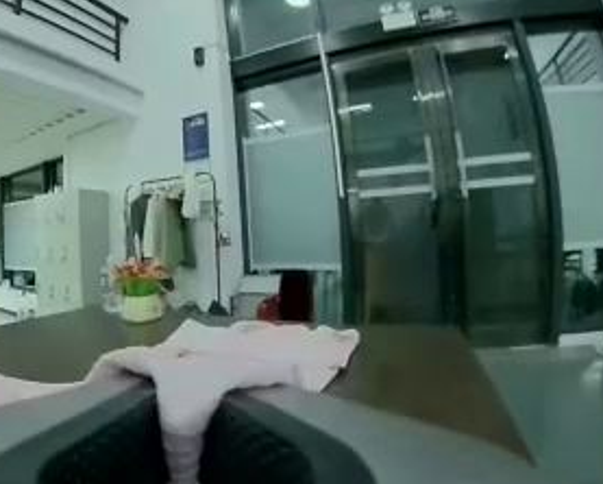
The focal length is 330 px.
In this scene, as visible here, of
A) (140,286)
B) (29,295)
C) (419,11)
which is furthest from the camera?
(29,295)

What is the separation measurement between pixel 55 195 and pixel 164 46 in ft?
6.694

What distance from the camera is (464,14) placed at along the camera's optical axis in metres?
2.382

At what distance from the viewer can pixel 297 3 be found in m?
2.867

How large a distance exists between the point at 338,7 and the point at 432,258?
235.1 centimetres

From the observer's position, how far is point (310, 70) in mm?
2853

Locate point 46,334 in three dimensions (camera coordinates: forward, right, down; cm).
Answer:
(68.6, -65.4, 27.1)

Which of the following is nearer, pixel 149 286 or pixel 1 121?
pixel 149 286

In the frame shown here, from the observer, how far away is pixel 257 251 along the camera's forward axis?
3121 mm

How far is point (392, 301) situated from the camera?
279.3 cm

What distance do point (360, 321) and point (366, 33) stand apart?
239.9 cm

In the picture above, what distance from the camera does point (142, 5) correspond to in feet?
9.576

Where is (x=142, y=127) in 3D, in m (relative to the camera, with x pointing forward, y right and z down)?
(3.000, -1.598, -1.205)

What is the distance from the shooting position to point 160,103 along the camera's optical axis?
9.589 feet

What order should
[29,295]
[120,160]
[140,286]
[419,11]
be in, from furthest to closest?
[29,295], [120,160], [419,11], [140,286]

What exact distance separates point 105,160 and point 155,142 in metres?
0.780

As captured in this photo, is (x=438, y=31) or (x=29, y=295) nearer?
(x=438, y=31)

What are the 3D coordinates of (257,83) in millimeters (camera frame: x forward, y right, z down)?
(3011, -357, -1536)

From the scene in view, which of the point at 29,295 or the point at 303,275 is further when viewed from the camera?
the point at 29,295

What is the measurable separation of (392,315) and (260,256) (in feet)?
4.141

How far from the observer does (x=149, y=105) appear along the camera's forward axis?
2969mm

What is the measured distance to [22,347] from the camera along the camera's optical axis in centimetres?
57.2

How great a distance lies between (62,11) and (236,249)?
2.933 metres
